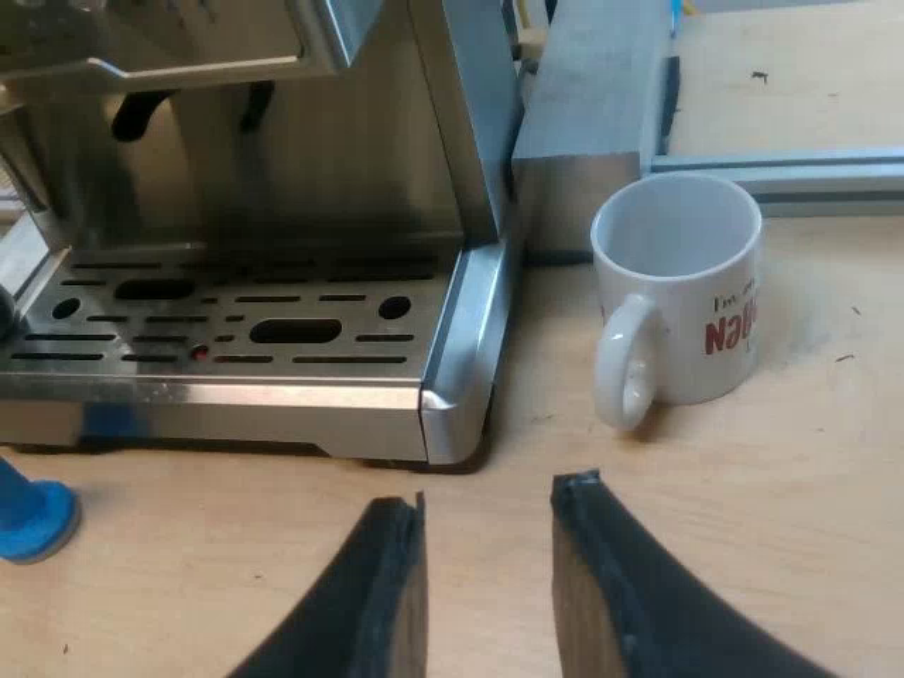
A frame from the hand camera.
To push the white mug at [675, 236] off the farther of the photo's left and right edges, which side of it do I poke, left or right?
Right.
Suppose the image is cut down the middle and the two halves trade places. Would the part of the espresso machine at [264, 247] then sit in the right-hand half?
Yes.
Measured horizontally, which is nearer the left border of the photo: the blue tamper at [38, 512] or the white mug at [675, 236]?
The blue tamper.
